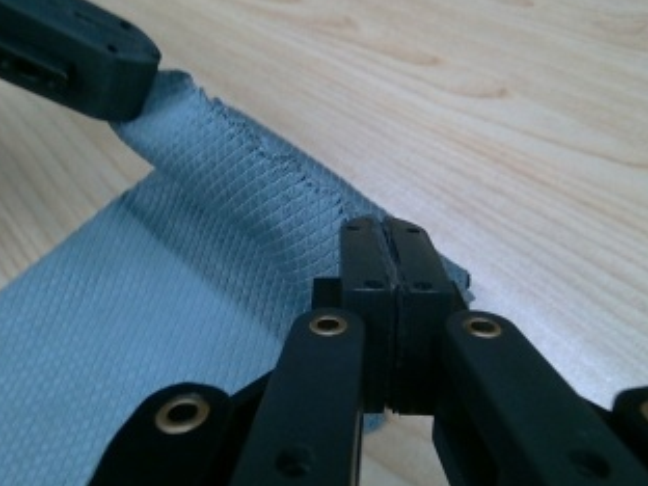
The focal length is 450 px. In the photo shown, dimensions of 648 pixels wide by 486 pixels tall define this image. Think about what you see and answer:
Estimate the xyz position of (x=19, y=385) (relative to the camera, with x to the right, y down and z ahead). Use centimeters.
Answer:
(-9.4, 4.4, 14.3)

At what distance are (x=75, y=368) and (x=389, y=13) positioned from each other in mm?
198

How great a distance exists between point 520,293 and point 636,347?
34 mm

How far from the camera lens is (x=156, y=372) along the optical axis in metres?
0.129

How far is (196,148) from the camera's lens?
0.135 meters

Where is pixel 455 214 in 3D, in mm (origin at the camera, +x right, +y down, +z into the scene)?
(45, -10, 154)

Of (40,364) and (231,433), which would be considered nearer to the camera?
(231,433)

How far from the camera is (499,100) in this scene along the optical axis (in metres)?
0.177

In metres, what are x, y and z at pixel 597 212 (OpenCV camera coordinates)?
(0.091, -0.010, 0.146)

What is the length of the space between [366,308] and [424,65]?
154 millimetres

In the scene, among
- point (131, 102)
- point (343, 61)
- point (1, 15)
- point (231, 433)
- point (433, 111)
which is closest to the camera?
point (231, 433)

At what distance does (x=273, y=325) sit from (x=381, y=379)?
53mm

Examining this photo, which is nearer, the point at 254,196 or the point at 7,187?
the point at 254,196

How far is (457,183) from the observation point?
0.160m

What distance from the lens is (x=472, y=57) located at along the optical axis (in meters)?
0.192

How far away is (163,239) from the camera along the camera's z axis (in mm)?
162

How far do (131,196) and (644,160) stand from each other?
0.615 feet

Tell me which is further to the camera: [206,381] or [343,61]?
[343,61]

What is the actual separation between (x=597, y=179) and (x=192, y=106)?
0.137 meters

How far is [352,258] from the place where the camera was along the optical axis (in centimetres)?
7.9

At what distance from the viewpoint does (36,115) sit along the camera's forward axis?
0.690 ft

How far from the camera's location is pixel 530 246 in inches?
5.66

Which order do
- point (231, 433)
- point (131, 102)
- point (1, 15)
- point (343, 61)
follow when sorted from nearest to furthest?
1. point (231, 433)
2. point (1, 15)
3. point (131, 102)
4. point (343, 61)
